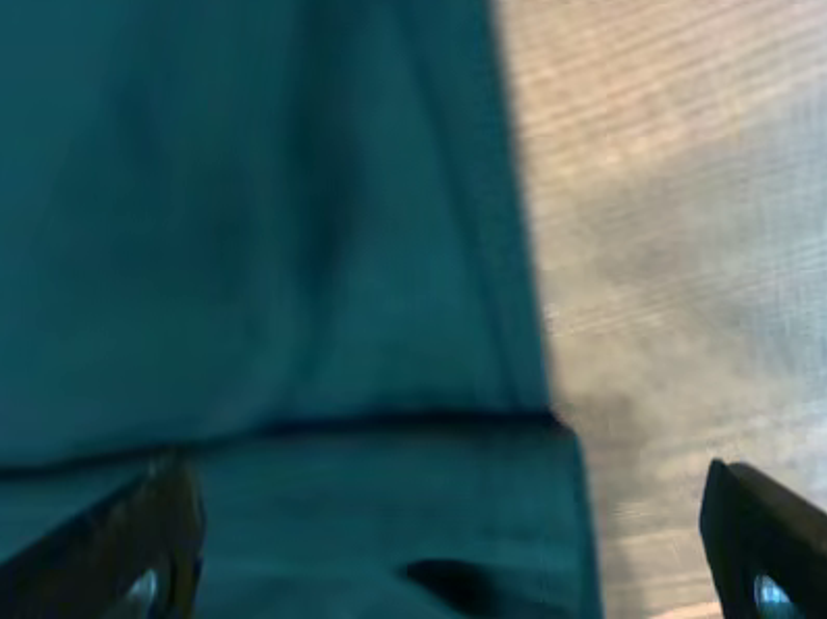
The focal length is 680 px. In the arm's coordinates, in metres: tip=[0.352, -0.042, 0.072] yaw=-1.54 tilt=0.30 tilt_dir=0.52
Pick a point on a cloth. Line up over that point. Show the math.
Cloth: at (167, 237)
Going straight down, the gripper lands at: (514, 321)
Offset right in the picture ≈ -0.100 m
Offset up in the picture ≈ 0.019 m
Picture right, in the arm's axes = (cos(yaw), sin(yaw)) = (cos(-1.54), sin(-1.54)) = (0.031, -1.000)
Picture up, in the arm's axes = (-sin(yaw), cos(yaw)) = (1.000, 0.031)
Move = offset right * picture right + offset up * picture up = -0.100 * (0.031, -1.000) + 0.019 * (1.000, 0.031) = (0.016, 0.101) m
New position = tip + move = (0.352, -0.042) + (0.016, 0.101) = (0.368, 0.059) m
Length of the move = sqrt(0.016^2 + 0.101^2) = 0.102 m
Already lined up (within 0.02 m)? 0.102 >= 0.02, so no
